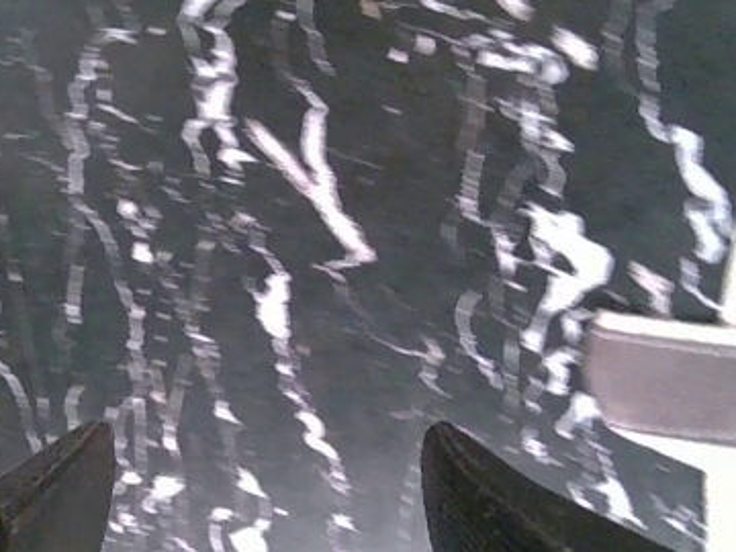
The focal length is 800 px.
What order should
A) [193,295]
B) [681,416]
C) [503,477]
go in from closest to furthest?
[503,477], [681,416], [193,295]

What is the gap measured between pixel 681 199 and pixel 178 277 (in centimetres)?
21.3

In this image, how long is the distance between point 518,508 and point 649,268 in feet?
0.818

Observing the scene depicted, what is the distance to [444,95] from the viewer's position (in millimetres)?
345

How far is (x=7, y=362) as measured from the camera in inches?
14.89

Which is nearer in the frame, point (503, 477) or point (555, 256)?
point (503, 477)

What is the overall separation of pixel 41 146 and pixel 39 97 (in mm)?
23

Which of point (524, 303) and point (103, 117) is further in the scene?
point (103, 117)

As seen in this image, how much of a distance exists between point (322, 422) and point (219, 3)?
0.193 metres

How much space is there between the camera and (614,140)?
33.4 cm

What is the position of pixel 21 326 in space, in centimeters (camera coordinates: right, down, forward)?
(-17.0, 2.4, 37.7)

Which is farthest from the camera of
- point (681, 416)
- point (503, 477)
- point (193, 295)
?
point (193, 295)

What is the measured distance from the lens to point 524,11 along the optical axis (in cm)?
34.0

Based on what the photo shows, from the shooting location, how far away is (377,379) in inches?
13.67

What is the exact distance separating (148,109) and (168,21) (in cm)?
4.1

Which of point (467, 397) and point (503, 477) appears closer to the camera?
point (503, 477)

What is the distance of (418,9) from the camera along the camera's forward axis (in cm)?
34.8

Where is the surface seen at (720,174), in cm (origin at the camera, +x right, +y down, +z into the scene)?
(13.5, -3.8, 32.7)

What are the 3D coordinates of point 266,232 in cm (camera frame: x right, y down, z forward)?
(-4.5, -1.9, 35.7)

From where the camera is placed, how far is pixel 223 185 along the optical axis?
1.183 ft

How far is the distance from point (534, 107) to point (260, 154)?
11.7 cm

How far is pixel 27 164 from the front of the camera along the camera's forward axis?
37.8cm

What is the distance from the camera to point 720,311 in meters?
0.326
